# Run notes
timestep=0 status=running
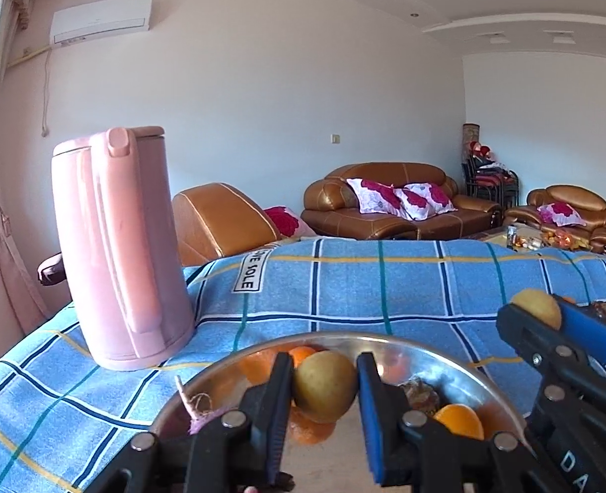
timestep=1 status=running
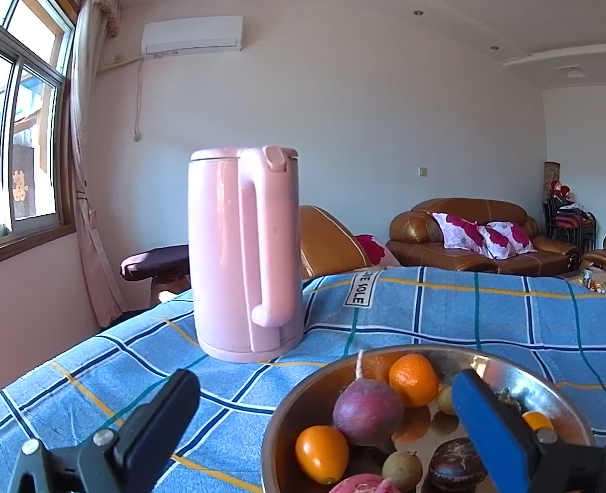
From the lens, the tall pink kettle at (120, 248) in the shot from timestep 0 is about 18 centimeters away.
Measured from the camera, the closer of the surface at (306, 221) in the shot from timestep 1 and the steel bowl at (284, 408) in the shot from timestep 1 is the steel bowl at (284, 408) in the shot from timestep 1.
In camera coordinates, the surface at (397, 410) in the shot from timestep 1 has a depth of 17 centimeters.
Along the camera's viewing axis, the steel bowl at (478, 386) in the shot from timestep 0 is 17 centimeters out.
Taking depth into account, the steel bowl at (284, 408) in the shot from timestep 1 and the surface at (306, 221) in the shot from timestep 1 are 122 centimeters apart.
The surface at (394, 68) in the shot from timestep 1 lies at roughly 250 centimeters from the camera.
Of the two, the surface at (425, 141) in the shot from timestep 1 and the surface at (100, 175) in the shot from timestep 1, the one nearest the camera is the surface at (100, 175) in the shot from timestep 1.
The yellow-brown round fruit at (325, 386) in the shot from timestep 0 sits 10 centimeters from the camera.
